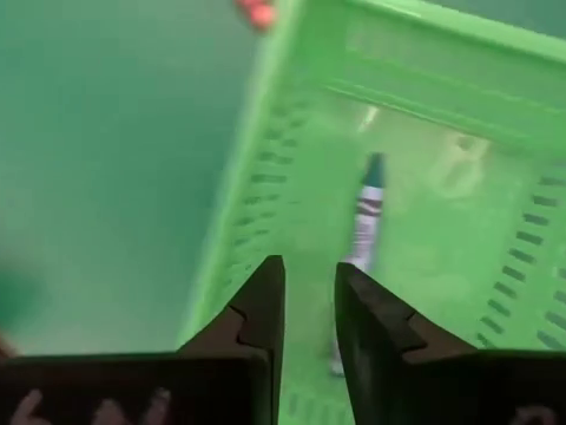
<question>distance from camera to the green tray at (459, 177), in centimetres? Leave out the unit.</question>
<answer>15.6</answer>
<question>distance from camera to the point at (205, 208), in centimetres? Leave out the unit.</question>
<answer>17.6</answer>
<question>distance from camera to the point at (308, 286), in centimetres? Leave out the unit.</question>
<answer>16.4</answer>
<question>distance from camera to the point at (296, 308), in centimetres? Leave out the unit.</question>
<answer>16.6</answer>
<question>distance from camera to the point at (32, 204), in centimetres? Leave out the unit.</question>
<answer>18.4</answer>
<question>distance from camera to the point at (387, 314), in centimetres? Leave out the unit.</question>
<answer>7.6</answer>
